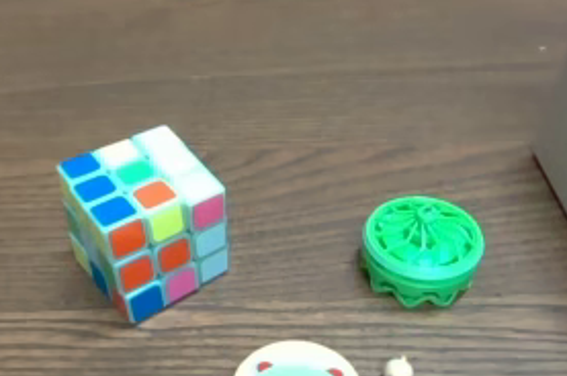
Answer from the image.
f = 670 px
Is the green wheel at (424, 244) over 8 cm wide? nope
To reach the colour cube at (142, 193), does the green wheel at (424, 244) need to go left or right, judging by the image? left
